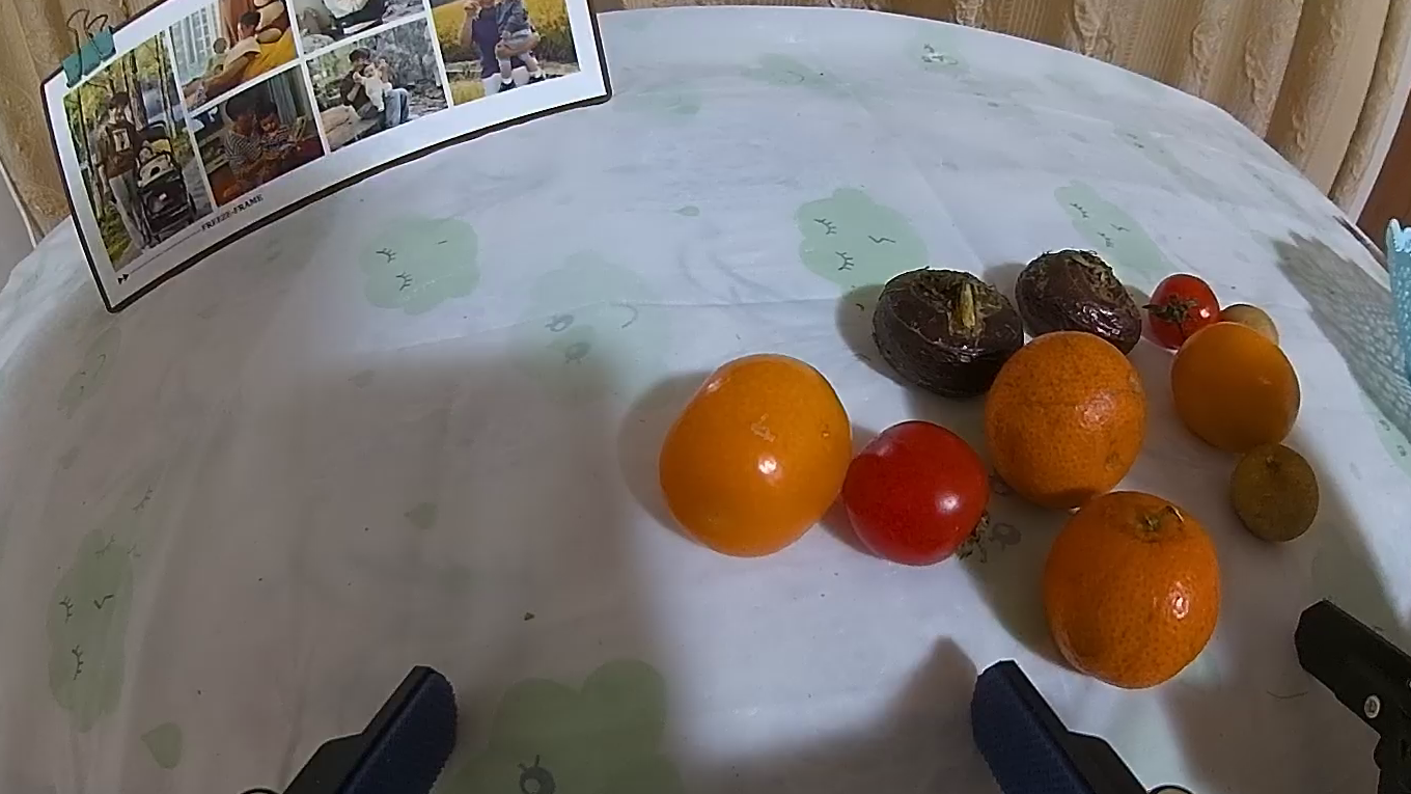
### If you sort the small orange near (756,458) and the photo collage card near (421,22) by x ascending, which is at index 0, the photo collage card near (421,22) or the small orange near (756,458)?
the photo collage card

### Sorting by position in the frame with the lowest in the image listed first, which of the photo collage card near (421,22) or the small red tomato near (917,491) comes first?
the small red tomato

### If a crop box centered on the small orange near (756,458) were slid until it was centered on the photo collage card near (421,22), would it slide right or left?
left

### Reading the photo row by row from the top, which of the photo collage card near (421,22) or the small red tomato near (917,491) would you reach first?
the photo collage card

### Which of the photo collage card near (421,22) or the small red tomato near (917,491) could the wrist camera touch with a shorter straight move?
the small red tomato

